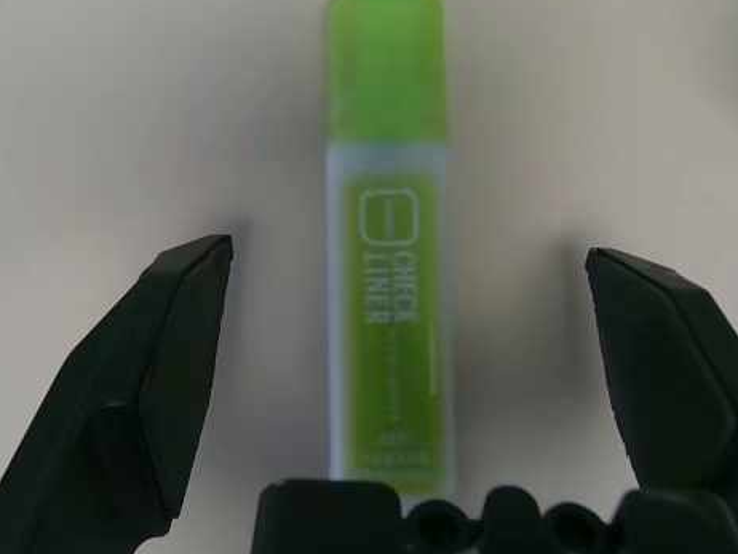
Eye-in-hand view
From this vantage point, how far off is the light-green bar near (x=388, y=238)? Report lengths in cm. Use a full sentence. The camera sees the light-green bar near (x=388, y=238) at a depth of 12.3 cm.
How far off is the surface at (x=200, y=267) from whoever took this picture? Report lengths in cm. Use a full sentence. Looking through the camera, the surface at (x=200, y=267) is about 10.7 cm away.
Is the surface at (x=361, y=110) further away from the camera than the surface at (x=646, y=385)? Yes.
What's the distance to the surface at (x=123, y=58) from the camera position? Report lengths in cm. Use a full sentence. The distance between the camera and the surface at (x=123, y=58) comes out to 13.7 cm.
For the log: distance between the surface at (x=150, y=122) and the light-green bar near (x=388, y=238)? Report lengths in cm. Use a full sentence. Taking depth into account, the surface at (x=150, y=122) and the light-green bar near (x=388, y=238) are 5.9 cm apart.
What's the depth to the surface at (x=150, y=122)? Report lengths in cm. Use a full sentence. The distance from the camera to the surface at (x=150, y=122) is 13.6 cm.
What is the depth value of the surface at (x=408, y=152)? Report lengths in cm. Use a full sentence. The surface at (x=408, y=152) lies at roughly 12.3 cm from the camera.
